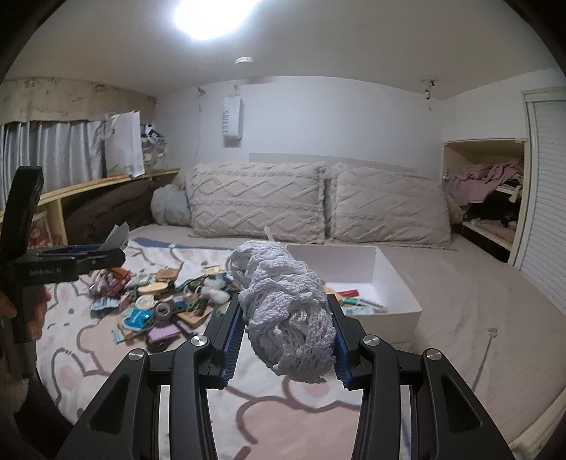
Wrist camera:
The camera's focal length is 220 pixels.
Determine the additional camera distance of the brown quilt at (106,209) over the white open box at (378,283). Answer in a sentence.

The brown quilt at (106,209) is more remote from the camera than the white open box at (378,283) by 0.198 m.

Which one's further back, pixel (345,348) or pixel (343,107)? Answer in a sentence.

Of pixel (345,348) and pixel (343,107), the one farther from the camera is pixel (343,107).

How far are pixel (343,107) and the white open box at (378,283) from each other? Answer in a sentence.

The white open box at (378,283) lies at a distance from pixel (343,107) of about 1.200 m.

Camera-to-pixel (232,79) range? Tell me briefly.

Pixel (232,79) lies at roughly 1.176 m from the camera.

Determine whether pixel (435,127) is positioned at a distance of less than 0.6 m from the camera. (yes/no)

No

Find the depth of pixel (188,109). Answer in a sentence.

In this image, the depth of pixel (188,109) is roughly 1.286 m.

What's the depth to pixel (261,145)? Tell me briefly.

The camera depth at pixel (261,145) is 1.347 m.

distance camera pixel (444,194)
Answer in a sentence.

The estimated depth of pixel (444,194) from the camera is 0.970 m.

